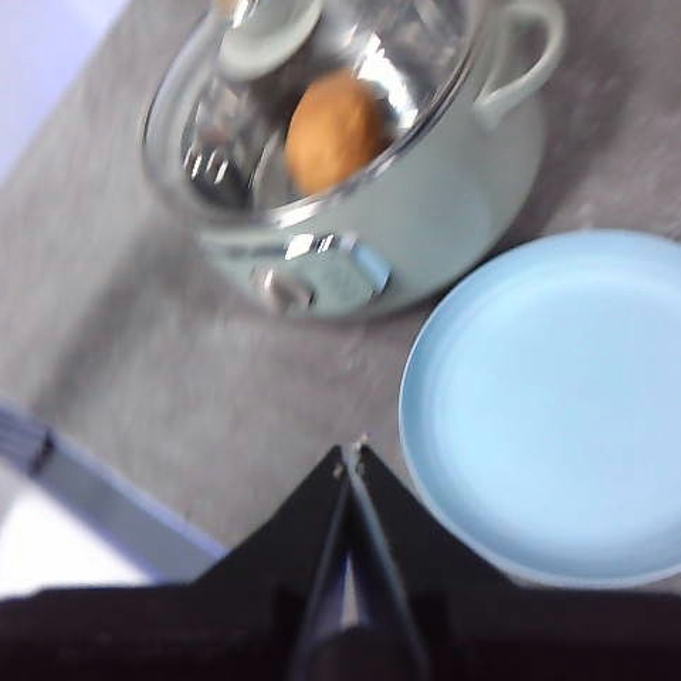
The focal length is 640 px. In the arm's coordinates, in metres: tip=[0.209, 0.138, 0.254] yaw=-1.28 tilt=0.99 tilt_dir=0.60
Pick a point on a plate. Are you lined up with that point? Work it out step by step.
Plate: pixel (595, 403)
Going straight down, the gripper lands at: (548, 623)
Offset right in the image ≈ 0.044 m
Offset up in the image ≈ 0.109 m
Image right, in the arm's axes = (cos(yaw), sin(yaw)) = (cos(-1.28), sin(-1.28)) = (0.287, -0.958)
Image up, in the arm's axes = (-sin(yaw), cos(yaw)) = (0.958, 0.287)
Move = offset right × image right + offset up × image up = 0.044 × (0.287, -0.958) + 0.109 × (0.958, 0.287) = (0.117, -0.011) m
New position = tip + move = (0.209, 0.138) + (0.117, -0.011) = (0.326, 0.127) m
Length of the move = √(0.117² + (-0.011)²) = 0.118 m
Lined up (within 0.02 m)? 0.118 ≥ 0.02, so no
